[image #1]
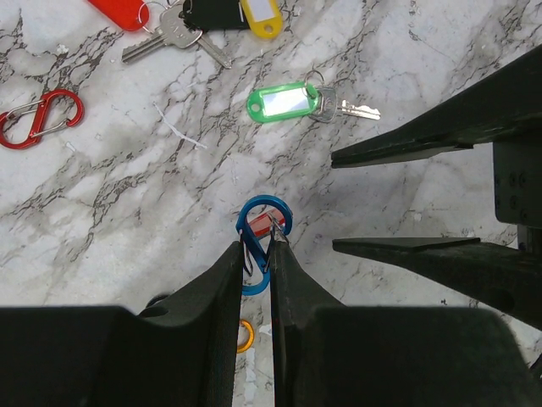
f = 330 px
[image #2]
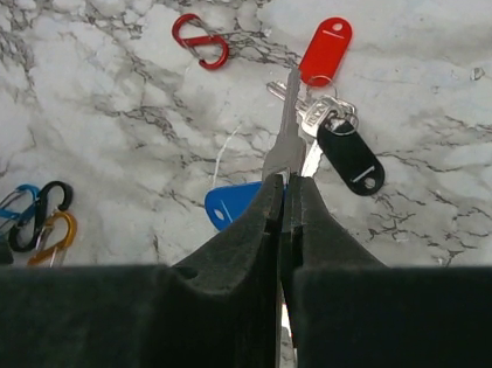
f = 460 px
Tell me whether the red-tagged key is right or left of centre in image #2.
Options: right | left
right
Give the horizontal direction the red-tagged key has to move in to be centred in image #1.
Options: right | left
right
